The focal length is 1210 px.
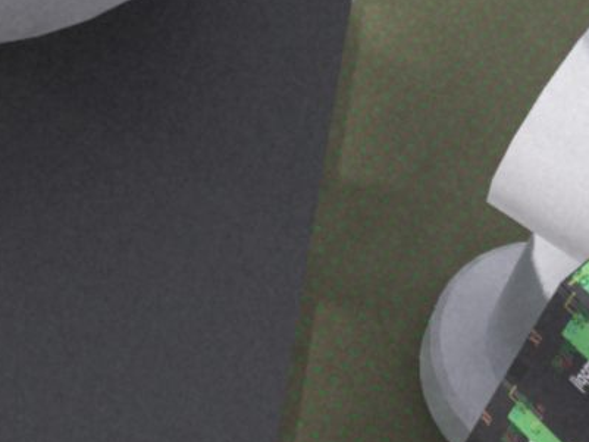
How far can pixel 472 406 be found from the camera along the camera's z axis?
0.55 m

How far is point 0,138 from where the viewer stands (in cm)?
30.1

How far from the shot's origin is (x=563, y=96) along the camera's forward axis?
1.343ft

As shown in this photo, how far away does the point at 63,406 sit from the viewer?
26.6 centimetres

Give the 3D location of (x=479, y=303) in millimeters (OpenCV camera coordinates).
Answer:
(89, 39, 579)

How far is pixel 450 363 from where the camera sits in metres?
0.56

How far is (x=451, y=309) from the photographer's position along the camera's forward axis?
57.5 centimetres

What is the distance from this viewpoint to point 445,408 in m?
0.56

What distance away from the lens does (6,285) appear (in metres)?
0.28

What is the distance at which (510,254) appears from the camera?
1.950ft
